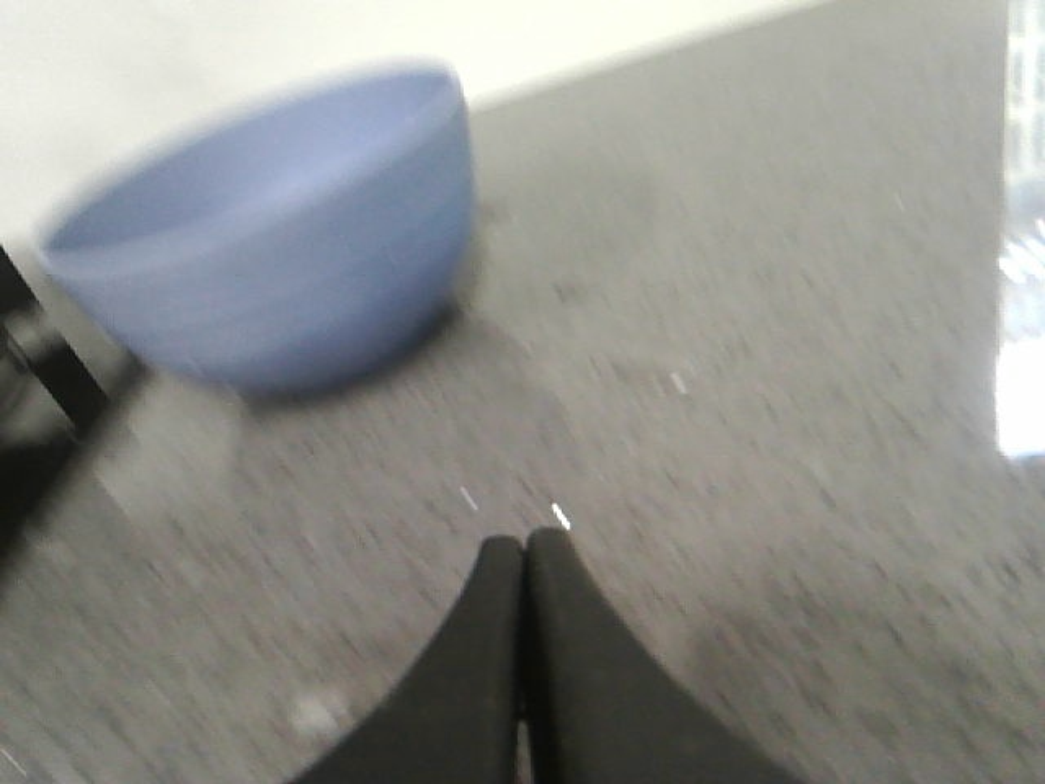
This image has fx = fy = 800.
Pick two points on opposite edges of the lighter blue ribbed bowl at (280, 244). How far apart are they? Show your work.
Physical span ≈ 12.2 cm
Edge pixels: (106, 329), (472, 174)
Span in the image = sqrt((472 - 106)^2 + (329 - 174)^2) = 397 px
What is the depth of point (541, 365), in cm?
25.7
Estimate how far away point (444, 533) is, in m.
0.205
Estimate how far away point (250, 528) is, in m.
0.231
